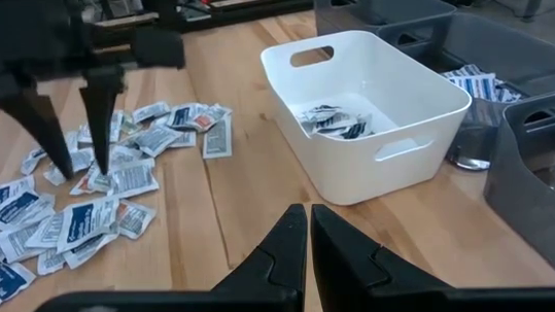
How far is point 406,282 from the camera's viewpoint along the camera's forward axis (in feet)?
0.197

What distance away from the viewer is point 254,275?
0.062 metres

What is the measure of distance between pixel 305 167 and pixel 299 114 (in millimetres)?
105

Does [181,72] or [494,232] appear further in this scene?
[181,72]

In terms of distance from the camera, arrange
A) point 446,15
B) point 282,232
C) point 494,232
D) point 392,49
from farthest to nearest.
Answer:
point 446,15 > point 392,49 > point 494,232 > point 282,232

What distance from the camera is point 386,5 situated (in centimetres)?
57.4

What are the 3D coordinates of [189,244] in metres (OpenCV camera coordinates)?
(-0.073, 0.075, 0.281)

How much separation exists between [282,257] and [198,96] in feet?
1.433

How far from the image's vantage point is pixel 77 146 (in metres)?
0.396

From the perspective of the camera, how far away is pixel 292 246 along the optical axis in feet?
0.247

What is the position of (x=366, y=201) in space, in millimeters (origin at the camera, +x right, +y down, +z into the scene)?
(80, 41, 300)

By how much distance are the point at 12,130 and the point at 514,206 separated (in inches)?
22.65

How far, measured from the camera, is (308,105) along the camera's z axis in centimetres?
42.8

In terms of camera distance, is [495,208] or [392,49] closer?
[495,208]

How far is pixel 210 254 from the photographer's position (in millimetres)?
271

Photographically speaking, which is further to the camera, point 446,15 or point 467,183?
point 446,15

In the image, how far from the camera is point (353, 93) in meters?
0.435

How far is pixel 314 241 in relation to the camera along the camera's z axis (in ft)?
0.316

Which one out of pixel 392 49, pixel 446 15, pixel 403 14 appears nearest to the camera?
pixel 392 49

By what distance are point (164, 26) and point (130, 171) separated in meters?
0.440

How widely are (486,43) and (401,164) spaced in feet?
0.801

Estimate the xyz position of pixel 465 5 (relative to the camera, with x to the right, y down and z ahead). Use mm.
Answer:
(1745, -1390, 3080)

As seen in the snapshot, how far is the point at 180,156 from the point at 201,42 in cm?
34.8
